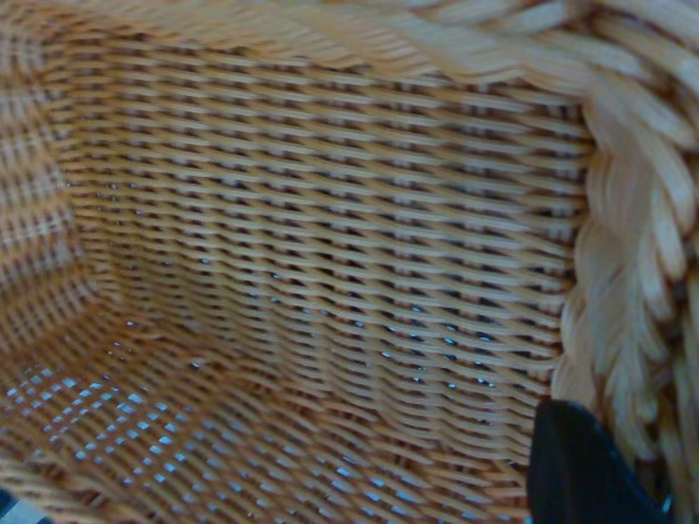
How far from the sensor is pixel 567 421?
113 mm
